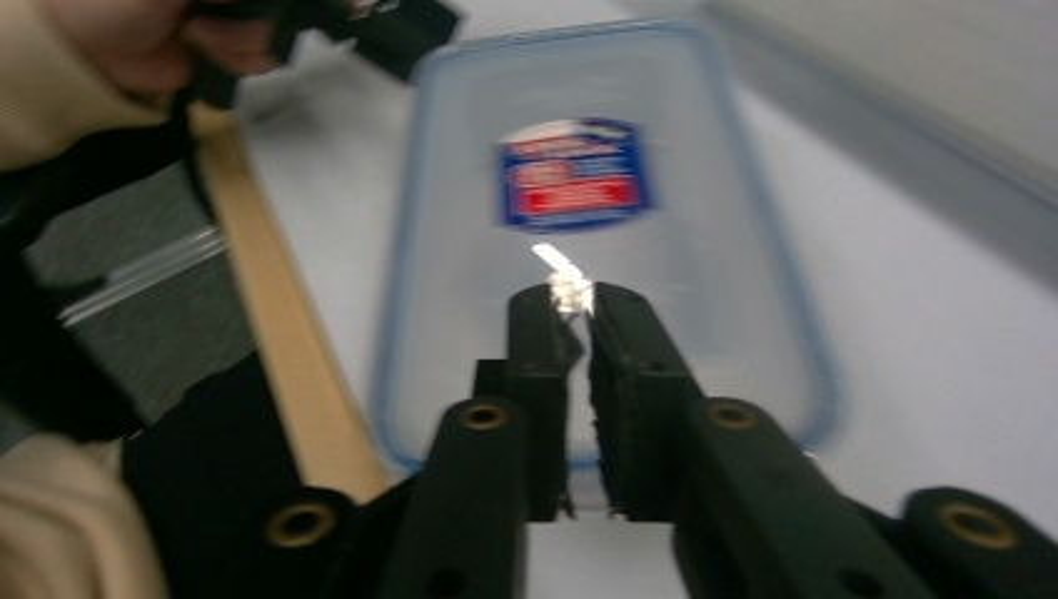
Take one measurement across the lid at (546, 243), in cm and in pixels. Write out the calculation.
Physical size ≈ 18.6 cm
Edges: (394, 252), (780, 230)
Apparent size = √((780 − 394)² + (252 − 230)²) = 387 px
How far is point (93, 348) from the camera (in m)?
1.129
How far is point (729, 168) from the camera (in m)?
0.277
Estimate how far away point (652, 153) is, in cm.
28.7
